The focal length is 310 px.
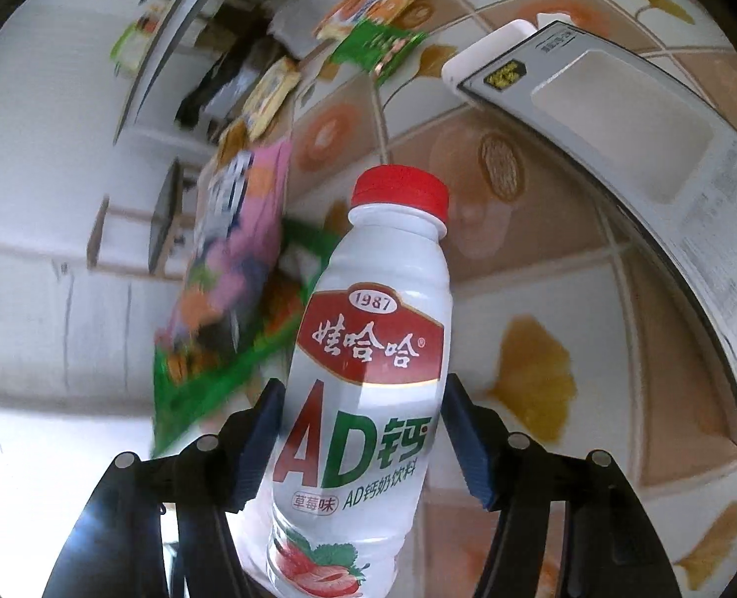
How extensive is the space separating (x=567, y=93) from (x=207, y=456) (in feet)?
0.566

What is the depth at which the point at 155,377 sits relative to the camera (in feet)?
0.784

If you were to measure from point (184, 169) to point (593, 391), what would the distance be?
1419 millimetres

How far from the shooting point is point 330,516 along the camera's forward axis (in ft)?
0.272

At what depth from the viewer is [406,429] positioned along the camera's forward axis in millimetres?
91

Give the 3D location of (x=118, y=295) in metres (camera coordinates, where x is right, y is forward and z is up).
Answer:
(-1.436, 1.318, 0.031)

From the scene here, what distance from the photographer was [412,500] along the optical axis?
9.4cm

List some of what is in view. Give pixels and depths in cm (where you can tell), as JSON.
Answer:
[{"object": "patterned table", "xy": [523, 259], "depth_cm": 11.4}, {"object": "flat white box", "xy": [627, 145]}, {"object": "white AD calcium milk bottle", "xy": [364, 358], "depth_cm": 9.1}]

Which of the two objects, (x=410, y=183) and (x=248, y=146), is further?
(x=248, y=146)

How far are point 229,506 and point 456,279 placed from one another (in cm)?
12.2

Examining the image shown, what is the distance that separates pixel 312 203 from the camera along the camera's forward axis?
210 mm

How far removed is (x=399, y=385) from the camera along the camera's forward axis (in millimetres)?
91

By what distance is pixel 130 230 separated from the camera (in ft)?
3.656

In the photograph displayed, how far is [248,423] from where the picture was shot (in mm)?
85

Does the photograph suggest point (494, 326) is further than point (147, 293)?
No

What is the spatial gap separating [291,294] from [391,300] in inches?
3.91

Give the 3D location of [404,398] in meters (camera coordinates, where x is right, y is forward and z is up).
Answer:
(0.011, 0.091, -0.031)

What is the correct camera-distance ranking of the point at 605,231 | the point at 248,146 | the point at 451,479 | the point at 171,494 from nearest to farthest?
1. the point at 171,494
2. the point at 605,231
3. the point at 451,479
4. the point at 248,146
